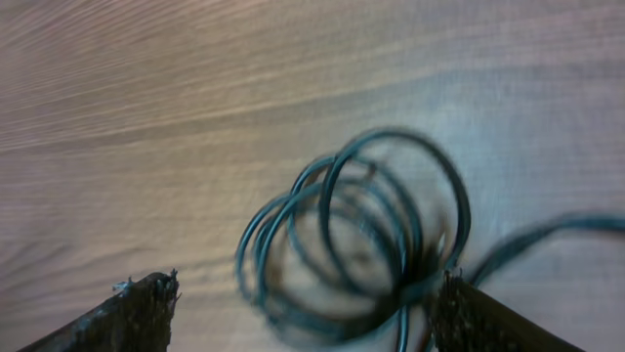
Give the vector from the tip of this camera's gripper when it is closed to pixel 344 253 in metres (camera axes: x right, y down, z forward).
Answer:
(0.020, 0.011, 0.091)

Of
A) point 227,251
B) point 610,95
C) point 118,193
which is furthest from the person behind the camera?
point 118,193

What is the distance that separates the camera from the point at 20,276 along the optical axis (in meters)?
0.28

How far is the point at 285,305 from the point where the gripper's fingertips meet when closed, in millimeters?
109

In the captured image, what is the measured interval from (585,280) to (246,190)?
0.618 ft

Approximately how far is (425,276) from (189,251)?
0.512ft

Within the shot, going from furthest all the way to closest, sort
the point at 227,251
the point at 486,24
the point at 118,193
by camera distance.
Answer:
the point at 118,193 > the point at 227,251 > the point at 486,24

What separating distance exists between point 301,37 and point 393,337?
0.642 ft

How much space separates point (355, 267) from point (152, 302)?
12.5 cm

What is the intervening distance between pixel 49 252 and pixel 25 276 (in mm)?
33

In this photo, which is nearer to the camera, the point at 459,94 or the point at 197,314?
the point at 459,94

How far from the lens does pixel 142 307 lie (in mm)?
73

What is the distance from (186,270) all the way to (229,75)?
144mm

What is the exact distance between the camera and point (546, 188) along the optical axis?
0.16 m

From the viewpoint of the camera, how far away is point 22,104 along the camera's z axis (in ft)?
1.05

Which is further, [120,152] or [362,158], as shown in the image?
[120,152]

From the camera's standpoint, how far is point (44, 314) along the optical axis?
263mm

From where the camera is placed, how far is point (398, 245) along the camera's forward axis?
0.577 feet

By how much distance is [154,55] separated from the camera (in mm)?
265

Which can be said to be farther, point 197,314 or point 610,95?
point 197,314

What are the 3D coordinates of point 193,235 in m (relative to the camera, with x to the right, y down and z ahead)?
(-0.082, 0.043, 0.224)

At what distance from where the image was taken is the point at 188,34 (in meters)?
0.26

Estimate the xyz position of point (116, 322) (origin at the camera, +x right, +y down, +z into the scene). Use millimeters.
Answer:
(-39, 30, 64)

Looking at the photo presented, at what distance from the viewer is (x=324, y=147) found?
0.657 feet

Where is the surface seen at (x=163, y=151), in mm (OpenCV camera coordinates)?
(-114, -18, 246)

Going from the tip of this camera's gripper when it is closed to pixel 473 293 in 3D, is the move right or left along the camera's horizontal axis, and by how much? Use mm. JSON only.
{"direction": "right", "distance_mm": 41}

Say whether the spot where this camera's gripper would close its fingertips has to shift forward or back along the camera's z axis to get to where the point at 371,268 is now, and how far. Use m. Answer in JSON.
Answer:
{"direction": "forward", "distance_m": 0.084}
